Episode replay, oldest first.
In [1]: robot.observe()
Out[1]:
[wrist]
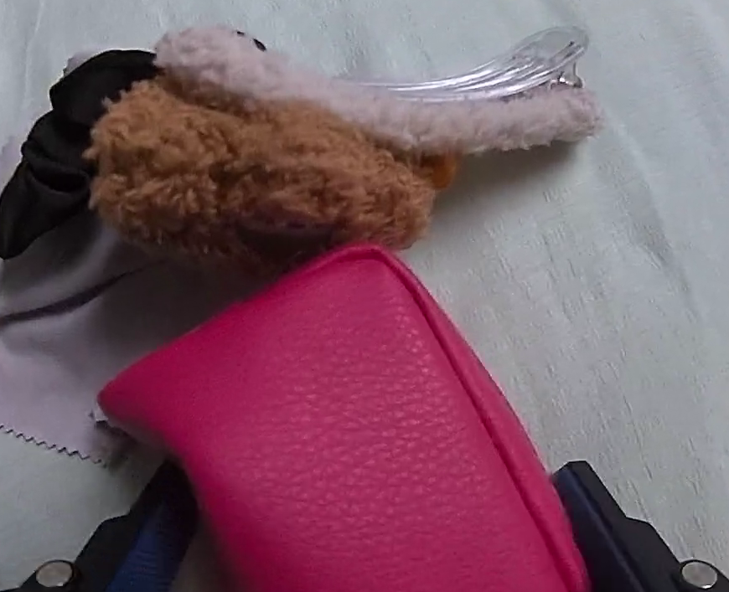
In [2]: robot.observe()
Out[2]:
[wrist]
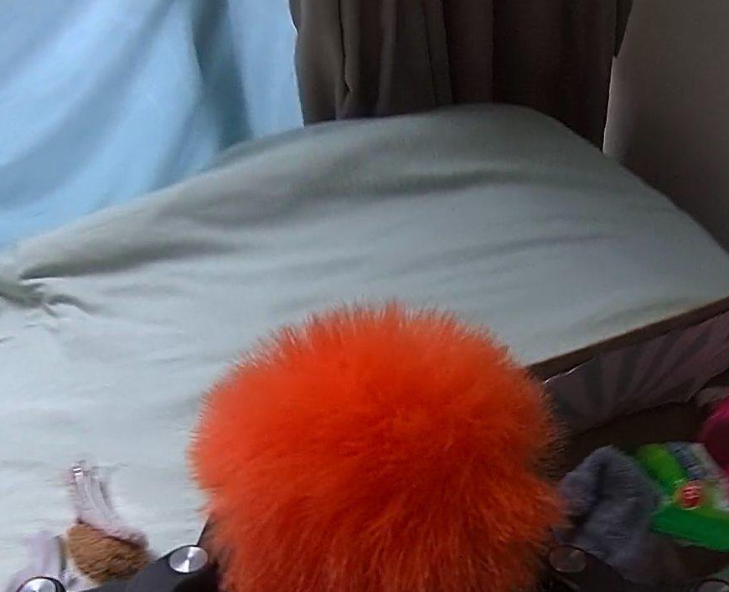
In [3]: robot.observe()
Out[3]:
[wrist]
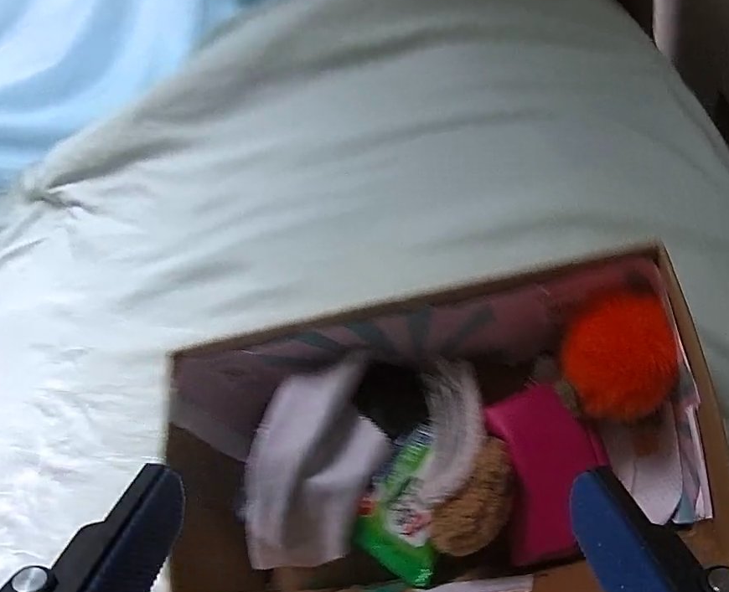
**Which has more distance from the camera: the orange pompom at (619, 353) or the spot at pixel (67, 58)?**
Farther: the spot at pixel (67, 58)

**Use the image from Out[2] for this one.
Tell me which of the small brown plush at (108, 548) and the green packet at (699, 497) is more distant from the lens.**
The small brown plush is the more distant one.

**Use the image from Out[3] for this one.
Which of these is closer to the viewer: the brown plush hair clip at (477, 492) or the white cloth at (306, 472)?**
The brown plush hair clip is closest.

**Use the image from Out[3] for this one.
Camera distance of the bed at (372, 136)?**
Estimated at 48.0 centimetres.

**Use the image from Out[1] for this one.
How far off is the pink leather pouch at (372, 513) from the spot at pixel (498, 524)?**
It's about 1.9 centimetres.

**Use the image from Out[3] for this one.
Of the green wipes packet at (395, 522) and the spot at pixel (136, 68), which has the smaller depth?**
The green wipes packet at (395, 522), it seems.

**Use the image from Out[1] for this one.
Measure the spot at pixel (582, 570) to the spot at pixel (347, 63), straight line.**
I get 13.2 centimetres.

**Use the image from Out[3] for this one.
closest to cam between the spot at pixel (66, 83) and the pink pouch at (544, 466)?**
Pretty sure it's the pink pouch at (544, 466).

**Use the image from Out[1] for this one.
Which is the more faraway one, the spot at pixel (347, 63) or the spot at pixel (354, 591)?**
It's the spot at pixel (347, 63).

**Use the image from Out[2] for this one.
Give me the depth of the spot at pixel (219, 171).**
It's 59.5 centimetres away.

